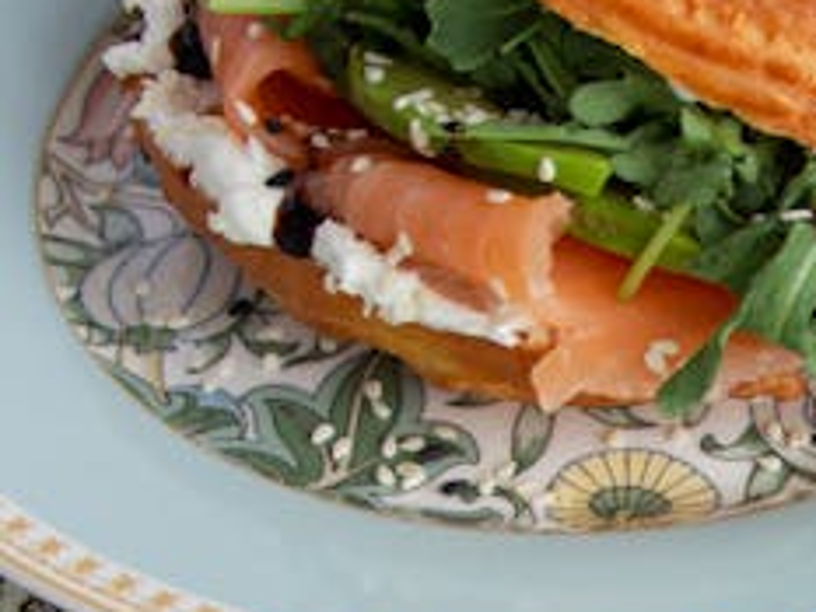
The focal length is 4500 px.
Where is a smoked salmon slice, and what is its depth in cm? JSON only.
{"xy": [446, 225], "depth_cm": 53.9}
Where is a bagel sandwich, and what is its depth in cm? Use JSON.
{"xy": [656, 19], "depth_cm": 53.1}
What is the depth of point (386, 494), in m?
0.55
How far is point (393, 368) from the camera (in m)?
0.56
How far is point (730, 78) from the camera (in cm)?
53.3
